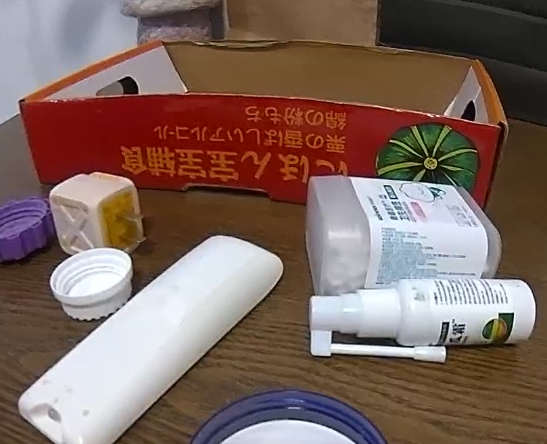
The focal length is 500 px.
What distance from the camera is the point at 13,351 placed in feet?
0.68

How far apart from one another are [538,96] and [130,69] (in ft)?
1.42

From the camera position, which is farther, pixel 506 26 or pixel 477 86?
pixel 506 26

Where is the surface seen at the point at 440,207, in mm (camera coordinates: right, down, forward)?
(78, -9, 227)

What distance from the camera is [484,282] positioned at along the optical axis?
201 mm

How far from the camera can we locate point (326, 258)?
212 millimetres

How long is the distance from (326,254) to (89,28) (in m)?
0.74

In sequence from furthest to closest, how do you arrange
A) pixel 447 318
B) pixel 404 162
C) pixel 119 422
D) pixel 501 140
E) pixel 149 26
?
pixel 149 26 > pixel 404 162 > pixel 501 140 > pixel 447 318 > pixel 119 422

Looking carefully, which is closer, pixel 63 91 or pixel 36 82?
pixel 63 91

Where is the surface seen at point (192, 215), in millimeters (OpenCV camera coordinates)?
(-50, -5, 310)

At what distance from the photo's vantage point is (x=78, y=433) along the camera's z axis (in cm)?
15.6

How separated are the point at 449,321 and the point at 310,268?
0.281ft

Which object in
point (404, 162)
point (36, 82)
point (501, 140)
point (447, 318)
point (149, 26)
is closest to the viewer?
point (447, 318)

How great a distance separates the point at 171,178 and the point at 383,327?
0.632 ft

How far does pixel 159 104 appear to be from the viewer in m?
0.31

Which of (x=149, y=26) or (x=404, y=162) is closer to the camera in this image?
(x=404, y=162)

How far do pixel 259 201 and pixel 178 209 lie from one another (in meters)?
0.05

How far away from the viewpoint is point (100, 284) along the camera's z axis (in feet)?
0.74

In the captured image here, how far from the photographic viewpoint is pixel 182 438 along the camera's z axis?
6.57 inches

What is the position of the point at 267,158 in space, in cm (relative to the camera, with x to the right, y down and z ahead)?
(-0.4, -3.9, 30.7)

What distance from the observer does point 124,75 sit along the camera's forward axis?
457 millimetres

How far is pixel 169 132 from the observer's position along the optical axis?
31.6cm

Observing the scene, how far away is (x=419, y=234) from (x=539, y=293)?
0.09 meters
